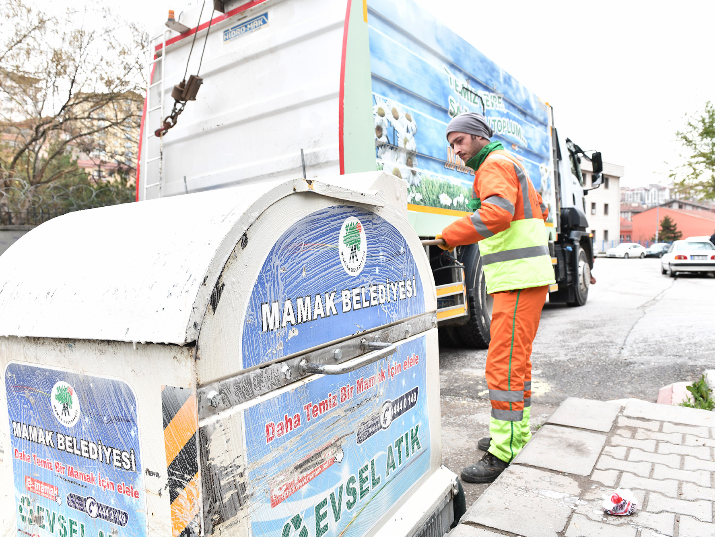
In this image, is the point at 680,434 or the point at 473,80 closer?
the point at 680,434

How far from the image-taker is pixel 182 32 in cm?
419

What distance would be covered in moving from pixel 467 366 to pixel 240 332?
400 cm

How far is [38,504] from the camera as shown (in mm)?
1340

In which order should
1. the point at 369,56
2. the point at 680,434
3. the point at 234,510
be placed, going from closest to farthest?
the point at 234,510 → the point at 680,434 → the point at 369,56

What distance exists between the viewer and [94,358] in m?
1.15

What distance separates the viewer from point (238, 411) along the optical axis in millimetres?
1111

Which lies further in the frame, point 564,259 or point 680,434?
point 564,259

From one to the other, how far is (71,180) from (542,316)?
11.7 meters

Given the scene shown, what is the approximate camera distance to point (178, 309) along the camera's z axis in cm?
101

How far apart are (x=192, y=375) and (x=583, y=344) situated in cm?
553

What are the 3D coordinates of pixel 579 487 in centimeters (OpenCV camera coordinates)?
(97, 96, 220)

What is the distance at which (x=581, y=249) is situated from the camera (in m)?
8.41

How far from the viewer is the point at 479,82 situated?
16.5 ft

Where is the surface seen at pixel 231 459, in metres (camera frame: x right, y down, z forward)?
(-0.27, 0.42, 1.09)

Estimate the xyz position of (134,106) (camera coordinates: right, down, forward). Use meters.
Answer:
(-5.69, -4.12, 12.84)

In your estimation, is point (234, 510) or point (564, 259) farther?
point (564, 259)

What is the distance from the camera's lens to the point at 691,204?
74662 mm

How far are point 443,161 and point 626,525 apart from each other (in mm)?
3121

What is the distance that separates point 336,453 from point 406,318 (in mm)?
605

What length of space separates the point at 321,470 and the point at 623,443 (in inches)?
77.7

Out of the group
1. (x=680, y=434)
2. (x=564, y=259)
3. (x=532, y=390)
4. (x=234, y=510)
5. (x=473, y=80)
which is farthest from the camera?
(x=564, y=259)

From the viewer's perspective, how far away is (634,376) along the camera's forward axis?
14.3ft
